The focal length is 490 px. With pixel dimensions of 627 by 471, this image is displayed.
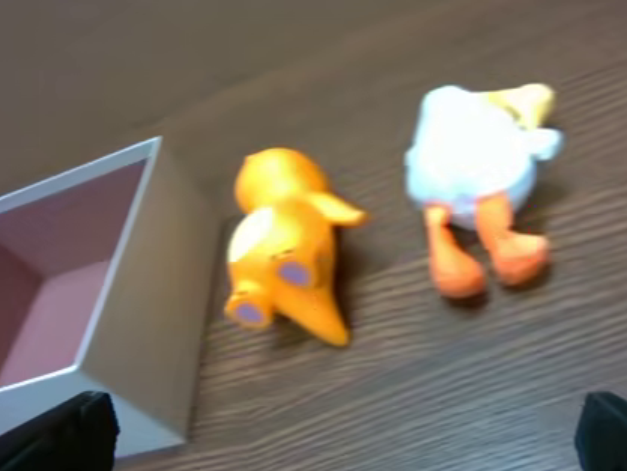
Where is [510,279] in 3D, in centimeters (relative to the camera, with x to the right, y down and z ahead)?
(10.7, 2.4, 25.8)

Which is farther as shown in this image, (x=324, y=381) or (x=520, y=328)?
(x=324, y=381)

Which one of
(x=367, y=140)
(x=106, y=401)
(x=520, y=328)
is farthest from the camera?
(x=367, y=140)

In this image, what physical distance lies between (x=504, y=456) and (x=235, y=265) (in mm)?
165

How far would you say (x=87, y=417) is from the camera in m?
0.09

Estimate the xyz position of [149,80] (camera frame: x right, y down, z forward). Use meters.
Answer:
(-0.200, -0.190, 0.612)

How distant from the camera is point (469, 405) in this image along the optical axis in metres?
0.23

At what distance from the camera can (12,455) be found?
0.07 m

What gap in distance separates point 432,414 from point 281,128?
331 millimetres

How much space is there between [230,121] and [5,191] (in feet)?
1.13

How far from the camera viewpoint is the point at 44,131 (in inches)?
25.38

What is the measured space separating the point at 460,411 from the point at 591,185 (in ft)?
0.54

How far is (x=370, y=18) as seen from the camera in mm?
582

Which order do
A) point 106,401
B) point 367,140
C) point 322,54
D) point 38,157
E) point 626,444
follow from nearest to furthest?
1. point 626,444
2. point 106,401
3. point 367,140
4. point 322,54
5. point 38,157

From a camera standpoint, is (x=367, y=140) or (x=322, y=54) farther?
(x=322, y=54)

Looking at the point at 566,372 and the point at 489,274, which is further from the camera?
the point at 489,274

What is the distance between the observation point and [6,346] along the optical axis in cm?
40.8

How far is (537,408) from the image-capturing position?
0.22 metres

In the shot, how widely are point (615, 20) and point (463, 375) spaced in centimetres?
34.5

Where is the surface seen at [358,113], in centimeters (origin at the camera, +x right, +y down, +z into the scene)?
(4.3, -11.3, 45.3)

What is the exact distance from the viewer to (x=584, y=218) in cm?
27.7

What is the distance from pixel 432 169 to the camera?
274mm

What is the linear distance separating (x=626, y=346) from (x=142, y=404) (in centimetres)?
24.8
